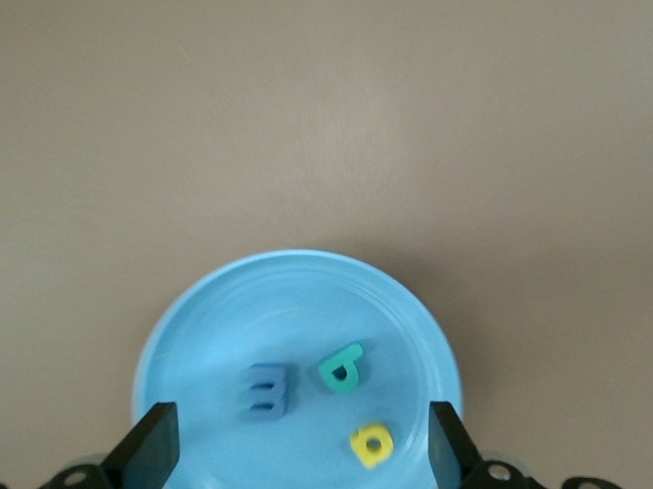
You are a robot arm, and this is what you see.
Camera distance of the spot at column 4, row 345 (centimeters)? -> approx. 26.9 centimeters
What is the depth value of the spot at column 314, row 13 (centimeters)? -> approx. 25.8 centimeters
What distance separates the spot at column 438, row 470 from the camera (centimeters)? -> approx. 13.3 centimeters
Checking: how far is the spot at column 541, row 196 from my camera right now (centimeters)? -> approx. 26.7 centimeters
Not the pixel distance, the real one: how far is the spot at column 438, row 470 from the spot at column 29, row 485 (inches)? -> approx. 11.1 inches
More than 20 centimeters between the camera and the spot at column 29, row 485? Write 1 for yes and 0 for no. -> 1
